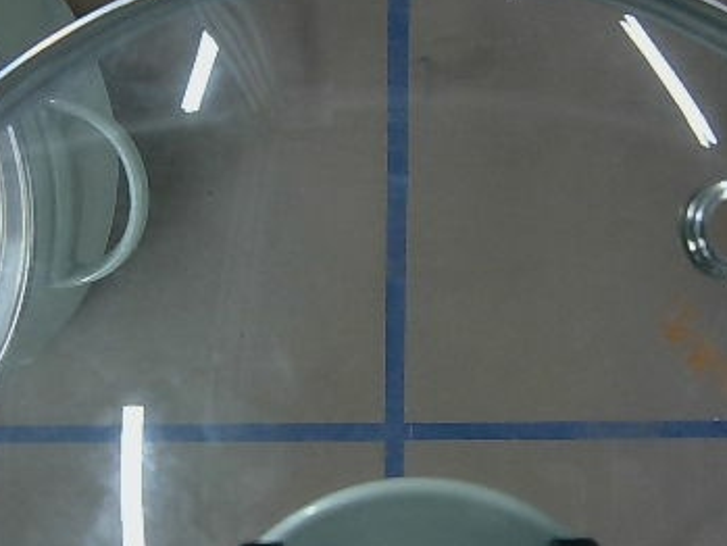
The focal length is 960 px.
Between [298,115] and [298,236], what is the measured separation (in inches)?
2.29

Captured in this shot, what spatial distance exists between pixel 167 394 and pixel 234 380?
33mm

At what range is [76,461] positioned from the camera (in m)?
0.412

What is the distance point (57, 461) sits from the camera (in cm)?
40.7

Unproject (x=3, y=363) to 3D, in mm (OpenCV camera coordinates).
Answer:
(-138, 35, 369)

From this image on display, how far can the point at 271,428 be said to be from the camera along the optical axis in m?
0.468

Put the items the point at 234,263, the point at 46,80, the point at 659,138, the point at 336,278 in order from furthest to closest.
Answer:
the point at 336,278, the point at 234,263, the point at 659,138, the point at 46,80

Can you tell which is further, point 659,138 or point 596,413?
point 596,413

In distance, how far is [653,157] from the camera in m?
0.418

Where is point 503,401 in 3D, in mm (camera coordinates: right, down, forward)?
(71, 65, 495)

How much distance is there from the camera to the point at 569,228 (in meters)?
0.453

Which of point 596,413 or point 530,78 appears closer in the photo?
point 530,78

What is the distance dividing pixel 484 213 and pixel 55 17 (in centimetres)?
21.2

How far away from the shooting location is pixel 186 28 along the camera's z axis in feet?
0.593

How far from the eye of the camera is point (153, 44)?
0.183 m

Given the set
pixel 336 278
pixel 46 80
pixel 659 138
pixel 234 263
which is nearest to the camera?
pixel 46 80

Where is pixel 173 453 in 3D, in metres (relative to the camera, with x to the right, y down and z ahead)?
(-0.085, 0.081, 0.436)

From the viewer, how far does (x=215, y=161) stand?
0.418 m

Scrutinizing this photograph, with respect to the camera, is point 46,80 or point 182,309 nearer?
point 46,80

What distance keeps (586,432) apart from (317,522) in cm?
36.0

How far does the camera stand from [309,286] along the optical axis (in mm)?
466

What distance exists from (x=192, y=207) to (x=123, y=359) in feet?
0.236
